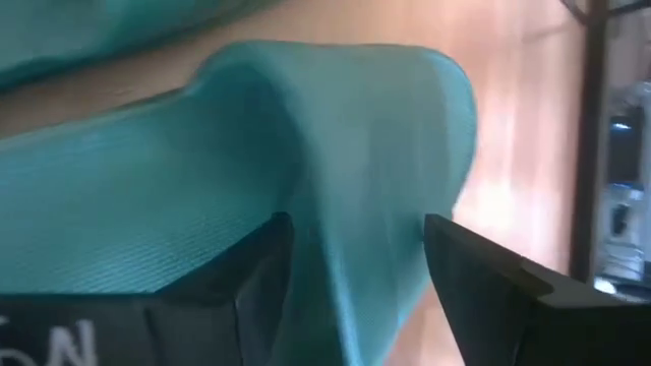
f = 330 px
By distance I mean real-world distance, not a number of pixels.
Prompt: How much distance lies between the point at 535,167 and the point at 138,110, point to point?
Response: 29.7 cm

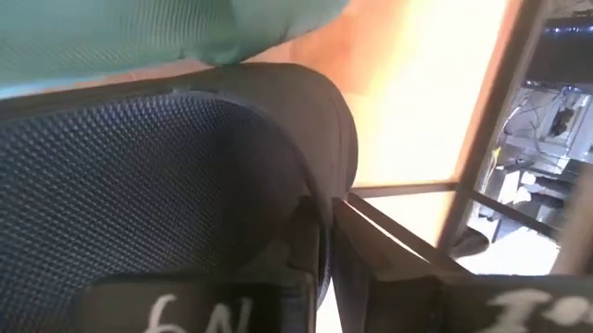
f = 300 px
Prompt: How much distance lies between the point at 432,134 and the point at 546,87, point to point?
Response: 261.5 cm

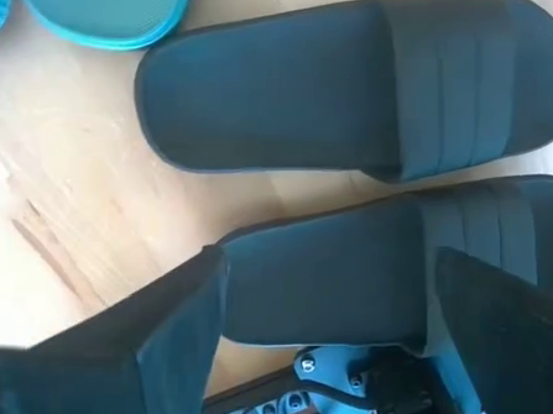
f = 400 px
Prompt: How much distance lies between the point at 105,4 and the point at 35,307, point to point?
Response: 21.0 cm

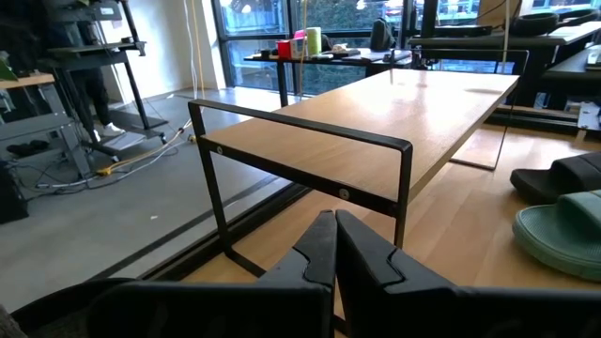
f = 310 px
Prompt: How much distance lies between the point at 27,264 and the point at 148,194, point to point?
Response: 76.1 cm

